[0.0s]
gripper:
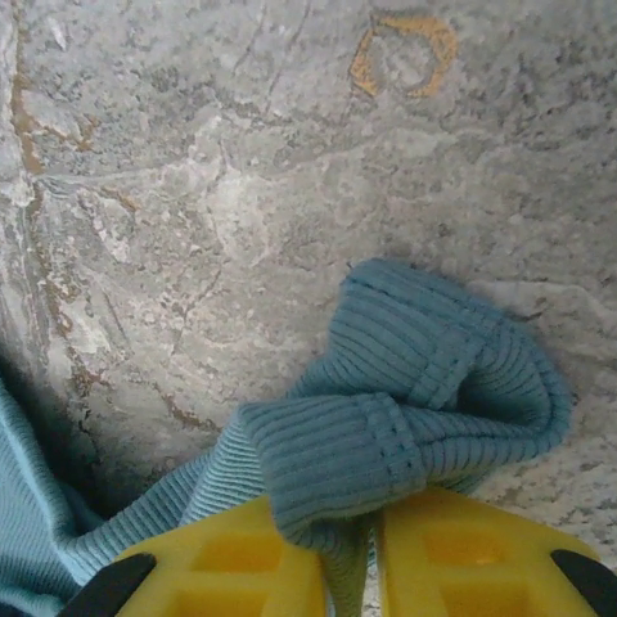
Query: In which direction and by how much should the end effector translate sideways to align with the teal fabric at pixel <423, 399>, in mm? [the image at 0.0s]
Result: right by 10 mm
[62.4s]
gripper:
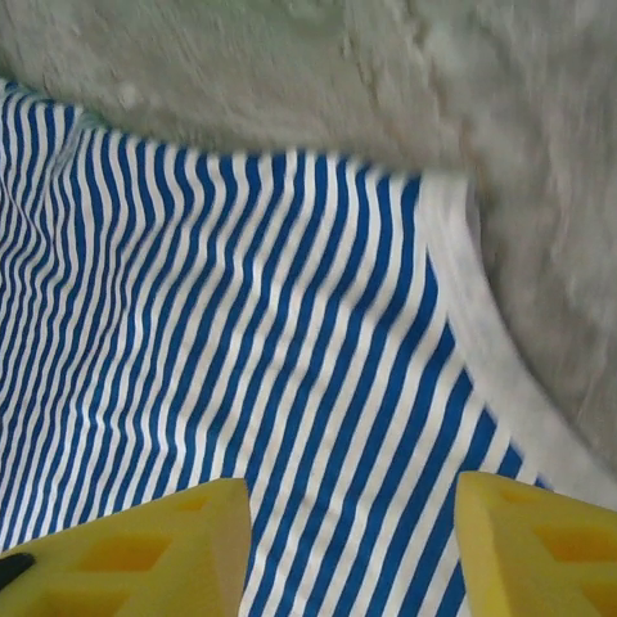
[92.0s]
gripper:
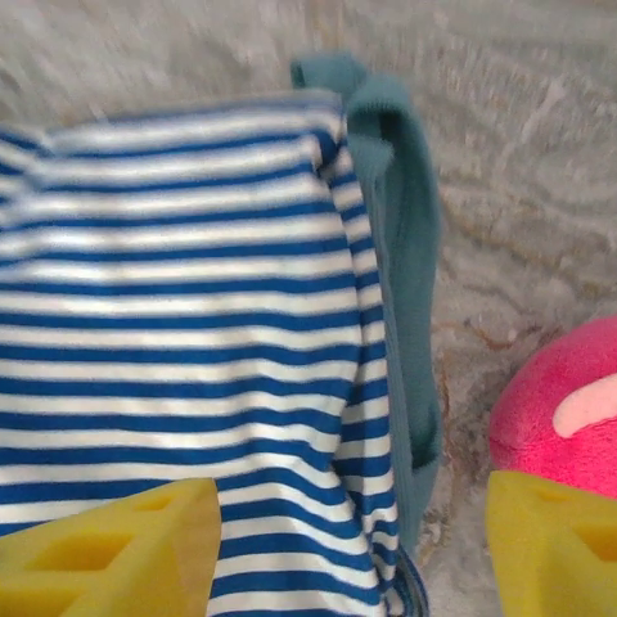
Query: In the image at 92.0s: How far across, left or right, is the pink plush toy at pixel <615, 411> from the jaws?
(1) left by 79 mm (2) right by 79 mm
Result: (2) right by 79 mm
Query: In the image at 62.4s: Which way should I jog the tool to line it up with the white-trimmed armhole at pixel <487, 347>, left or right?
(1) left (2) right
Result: (2) right
